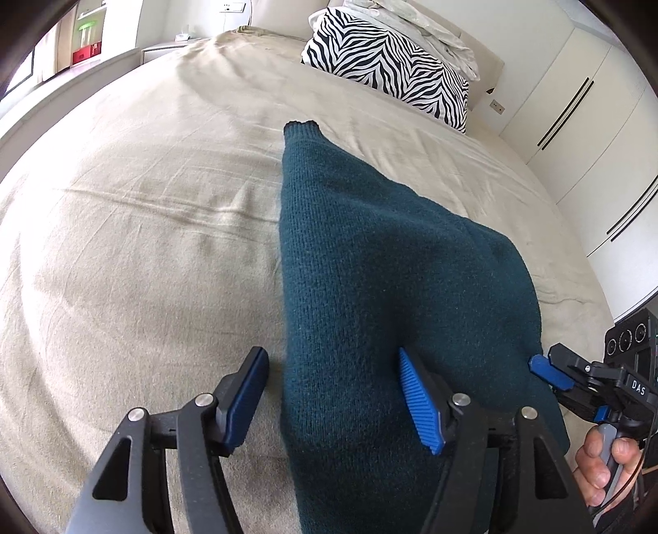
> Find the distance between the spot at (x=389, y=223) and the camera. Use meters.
Its depth is about 0.143 meters.
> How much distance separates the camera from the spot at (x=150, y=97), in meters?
Maybe 0.213 meters.
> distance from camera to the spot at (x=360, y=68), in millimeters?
The spot at (x=360, y=68) sits about 567 millimeters away.
